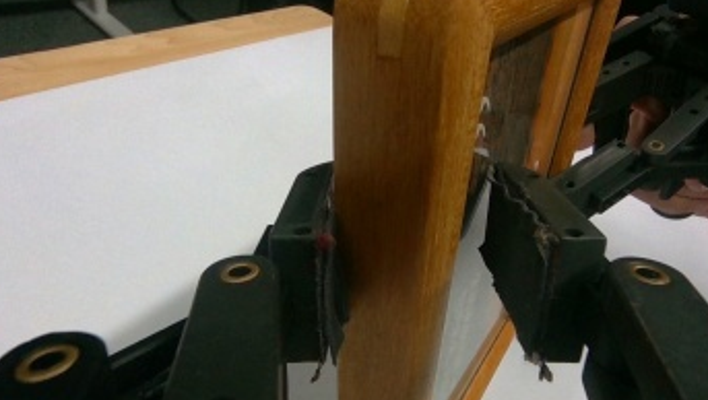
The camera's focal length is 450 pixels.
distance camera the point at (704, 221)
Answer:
0.409 m
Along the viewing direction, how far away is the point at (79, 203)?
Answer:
0.265 m
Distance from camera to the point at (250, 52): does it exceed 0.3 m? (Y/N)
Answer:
Y
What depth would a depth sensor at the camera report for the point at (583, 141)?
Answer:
0.223 m
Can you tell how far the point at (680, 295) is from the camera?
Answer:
0.062 m
